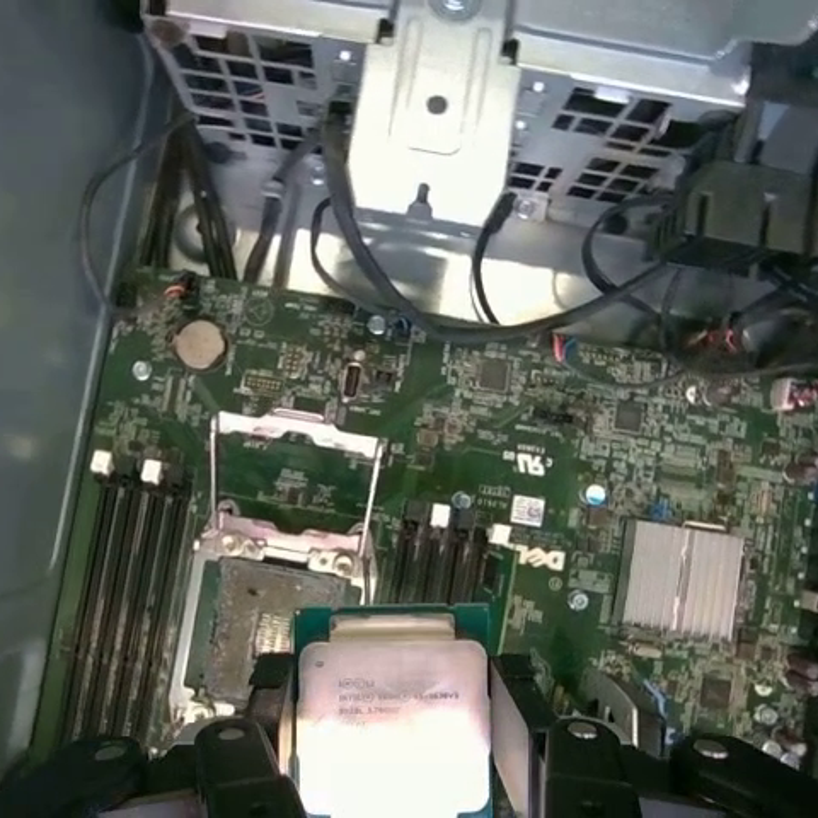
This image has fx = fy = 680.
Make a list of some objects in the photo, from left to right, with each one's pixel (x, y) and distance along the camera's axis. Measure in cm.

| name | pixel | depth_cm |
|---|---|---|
| black cable | [97, 285] | 25.4 |
| black memory slot | [108, 551] | 27.8 |
| black memory slot | [109, 493] | 27.7 |
| black memory slot | [109, 617] | 27.6 |
| black memory slot | [125, 702] | 27.4 |
| black memory slot | [126, 610] | 27.5 |
| black memory slot | [174, 508] | 27.7 |
| black cable | [271, 210] | 30.4 |
| black cable | [338, 183] | 21.7 |
| black cable | [339, 290] | 28.8 |
| black memory slot | [438, 575] | 27.3 |
| black memory slot | [474, 544] | 27.2 |
| black cable | [503, 208] | 28.9 |
| black cable | [593, 271] | 27.3 |
| silver heatsink | [675, 580] | 26.6 |

